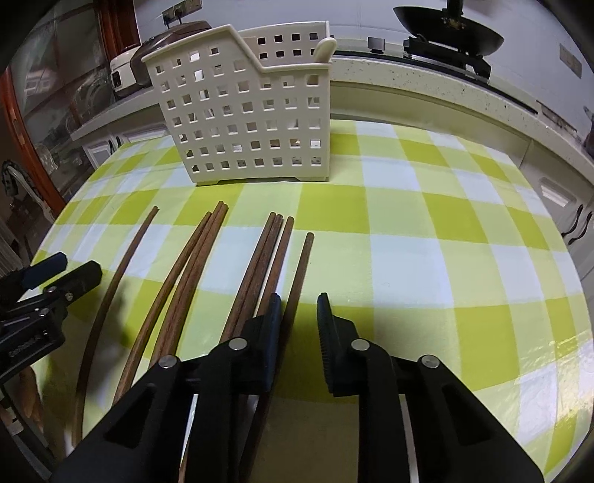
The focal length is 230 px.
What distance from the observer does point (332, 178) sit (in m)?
0.208

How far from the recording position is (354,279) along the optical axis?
142mm

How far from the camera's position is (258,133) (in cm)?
16.9

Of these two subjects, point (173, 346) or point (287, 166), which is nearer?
point (173, 346)

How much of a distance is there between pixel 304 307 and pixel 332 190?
0.111 m

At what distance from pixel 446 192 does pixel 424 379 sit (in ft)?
0.639

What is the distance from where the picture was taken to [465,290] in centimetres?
12.7

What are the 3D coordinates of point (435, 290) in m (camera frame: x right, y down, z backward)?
(0.090, 0.030, -0.130)

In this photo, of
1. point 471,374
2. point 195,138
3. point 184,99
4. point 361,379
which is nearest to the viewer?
point 361,379

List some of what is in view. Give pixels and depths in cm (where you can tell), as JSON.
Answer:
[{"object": "green-checked tablecloth", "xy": [427, 223], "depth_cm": 16.6}, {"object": "white spoon handle", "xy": [325, 48]}, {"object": "white perforated utensil basket", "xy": [245, 112], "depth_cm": 15.4}]

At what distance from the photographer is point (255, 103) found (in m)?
0.147

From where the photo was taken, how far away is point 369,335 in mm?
119

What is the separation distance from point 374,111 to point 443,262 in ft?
0.926

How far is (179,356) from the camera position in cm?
11.5

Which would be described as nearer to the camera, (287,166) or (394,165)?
(287,166)

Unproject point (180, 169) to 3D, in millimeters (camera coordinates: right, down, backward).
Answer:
(-151, -97, -253)

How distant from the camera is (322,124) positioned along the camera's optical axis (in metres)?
0.158

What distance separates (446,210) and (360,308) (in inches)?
5.01
